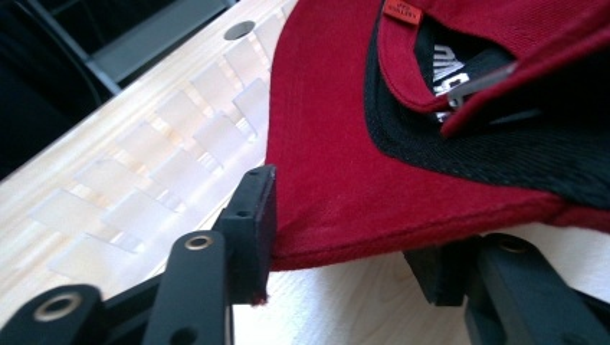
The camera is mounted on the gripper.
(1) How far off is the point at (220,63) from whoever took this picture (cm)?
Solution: roughly 27.6cm
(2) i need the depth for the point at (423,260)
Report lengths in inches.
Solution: roughly 3.4in
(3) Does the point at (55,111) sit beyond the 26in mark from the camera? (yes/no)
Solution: yes
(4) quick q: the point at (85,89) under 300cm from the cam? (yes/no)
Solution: yes
